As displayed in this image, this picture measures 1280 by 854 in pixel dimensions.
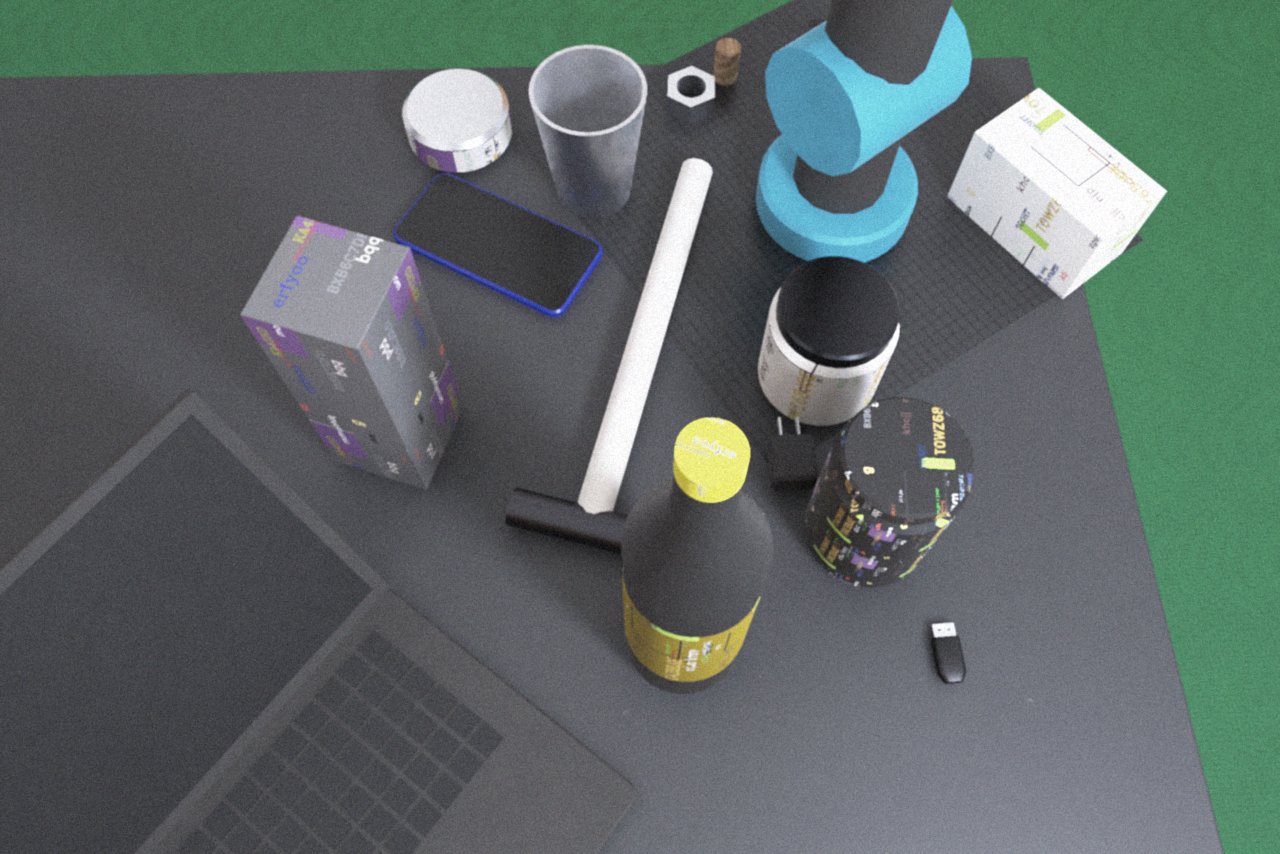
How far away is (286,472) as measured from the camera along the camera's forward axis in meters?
0.740

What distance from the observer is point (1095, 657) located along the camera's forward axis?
685 millimetres

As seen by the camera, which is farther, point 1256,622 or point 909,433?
point 1256,622

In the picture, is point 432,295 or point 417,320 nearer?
point 417,320

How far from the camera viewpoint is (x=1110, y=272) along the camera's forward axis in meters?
1.888

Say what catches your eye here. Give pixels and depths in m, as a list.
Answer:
- cylinder (727,61): 0.866 m
- cup (590,105): 0.806 m

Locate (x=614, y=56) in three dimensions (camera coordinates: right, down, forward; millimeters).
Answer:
(-19, -270, 762)

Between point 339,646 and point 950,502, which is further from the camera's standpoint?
point 339,646

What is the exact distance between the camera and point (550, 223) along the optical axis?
0.821 metres

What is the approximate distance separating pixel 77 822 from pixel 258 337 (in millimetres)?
289

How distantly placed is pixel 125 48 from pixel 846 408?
1968 mm

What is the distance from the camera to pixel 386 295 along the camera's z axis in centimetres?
56.9

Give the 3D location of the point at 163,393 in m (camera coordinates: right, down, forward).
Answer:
(-0.349, -0.025, 0.766)

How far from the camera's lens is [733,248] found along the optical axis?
82.2 centimetres

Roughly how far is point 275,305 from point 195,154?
376 millimetres

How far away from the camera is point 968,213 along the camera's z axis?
83.3cm

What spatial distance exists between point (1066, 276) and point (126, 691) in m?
0.688

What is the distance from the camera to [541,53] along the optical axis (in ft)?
6.917
